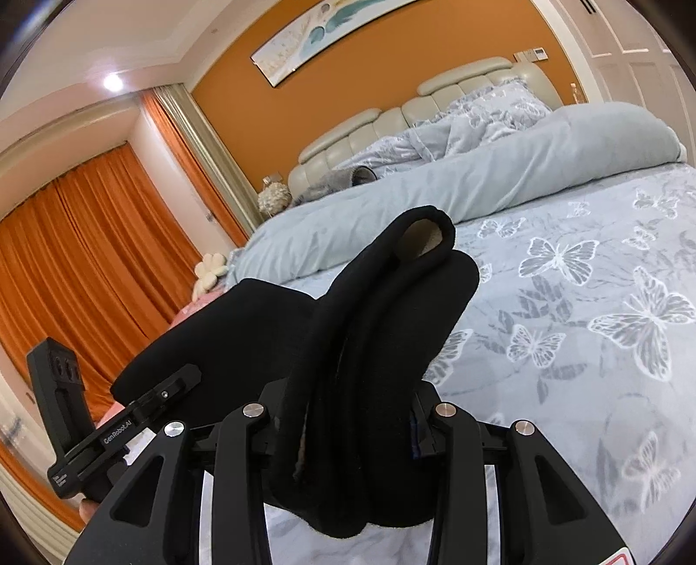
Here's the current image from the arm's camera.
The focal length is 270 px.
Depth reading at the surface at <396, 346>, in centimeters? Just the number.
9.3
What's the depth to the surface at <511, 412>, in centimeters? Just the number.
21.3
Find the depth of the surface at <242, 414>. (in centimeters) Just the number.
7.7
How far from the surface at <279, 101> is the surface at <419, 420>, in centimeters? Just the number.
221.0
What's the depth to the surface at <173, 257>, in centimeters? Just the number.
210.7
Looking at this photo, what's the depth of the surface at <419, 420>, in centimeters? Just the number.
7.7
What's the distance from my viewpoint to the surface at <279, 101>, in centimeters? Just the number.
161.9
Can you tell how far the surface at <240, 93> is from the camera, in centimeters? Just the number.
163.5
